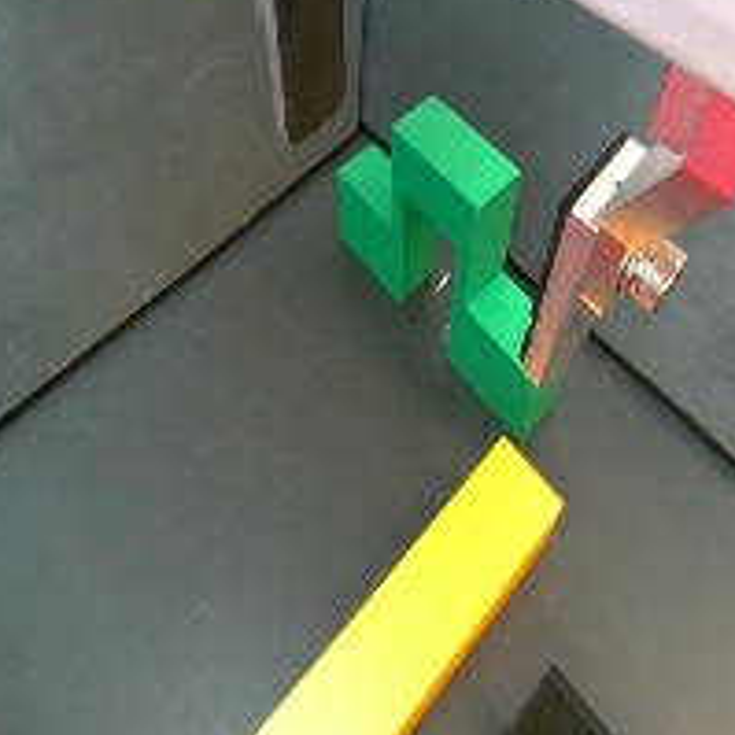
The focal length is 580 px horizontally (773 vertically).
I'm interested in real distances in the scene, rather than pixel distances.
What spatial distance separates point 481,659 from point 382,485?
0.082 meters

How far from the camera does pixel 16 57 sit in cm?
31.5

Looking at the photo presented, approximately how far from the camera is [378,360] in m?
0.349

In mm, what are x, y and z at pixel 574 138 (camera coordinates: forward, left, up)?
(324, -119, 98)

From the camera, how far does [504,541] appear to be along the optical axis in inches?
10.27

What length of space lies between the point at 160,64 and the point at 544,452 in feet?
0.943

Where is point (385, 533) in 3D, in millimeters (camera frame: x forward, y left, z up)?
(303, -10, -64)

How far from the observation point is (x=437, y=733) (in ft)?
0.861

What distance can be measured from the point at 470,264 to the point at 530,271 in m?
0.105

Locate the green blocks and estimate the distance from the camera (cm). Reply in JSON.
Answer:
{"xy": [485, 234], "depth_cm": 28.6}

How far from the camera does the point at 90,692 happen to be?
272mm

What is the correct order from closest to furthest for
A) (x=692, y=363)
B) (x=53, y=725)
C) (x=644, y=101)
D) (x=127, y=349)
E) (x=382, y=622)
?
1. (x=382, y=622)
2. (x=53, y=725)
3. (x=644, y=101)
4. (x=692, y=363)
5. (x=127, y=349)

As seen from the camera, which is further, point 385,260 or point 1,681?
point 385,260

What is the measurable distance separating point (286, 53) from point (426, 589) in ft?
0.593

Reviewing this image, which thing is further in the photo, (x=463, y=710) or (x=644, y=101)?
(x=644, y=101)

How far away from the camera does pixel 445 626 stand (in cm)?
24.5

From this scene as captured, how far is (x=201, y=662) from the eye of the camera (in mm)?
277

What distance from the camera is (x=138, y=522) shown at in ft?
1.008
